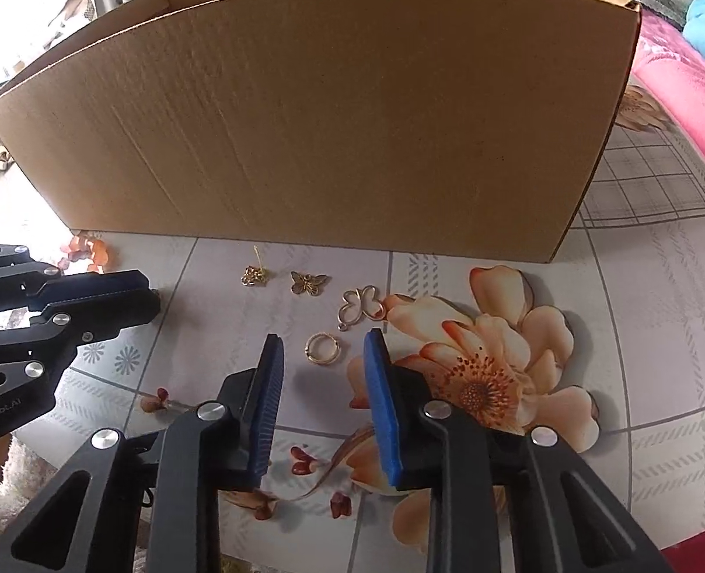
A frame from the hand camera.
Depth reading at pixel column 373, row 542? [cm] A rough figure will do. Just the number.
10
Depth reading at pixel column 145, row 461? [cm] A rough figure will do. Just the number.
6
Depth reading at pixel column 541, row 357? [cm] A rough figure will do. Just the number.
12
